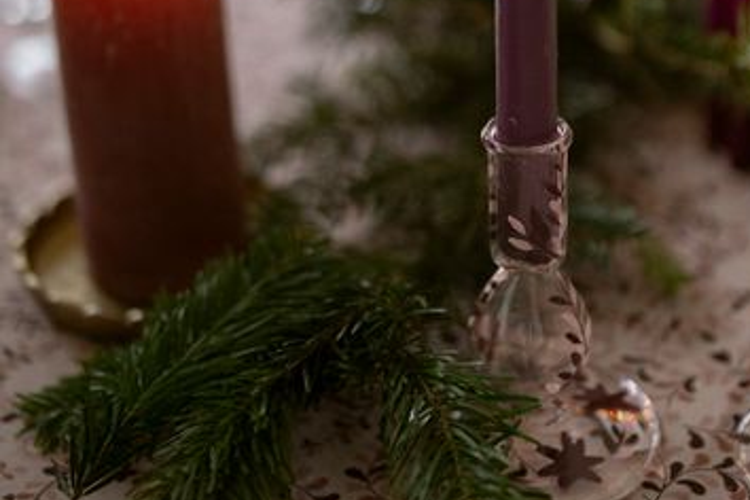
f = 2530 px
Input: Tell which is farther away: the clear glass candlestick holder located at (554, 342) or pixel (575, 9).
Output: Pixel (575, 9)
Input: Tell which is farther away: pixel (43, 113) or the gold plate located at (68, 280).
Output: Pixel (43, 113)
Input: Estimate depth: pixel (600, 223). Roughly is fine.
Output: Roughly 1067 mm
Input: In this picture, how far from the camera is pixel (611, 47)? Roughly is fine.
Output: Roughly 1174 mm
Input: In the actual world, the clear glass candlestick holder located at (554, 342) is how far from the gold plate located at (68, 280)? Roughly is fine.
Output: Roughly 228 mm
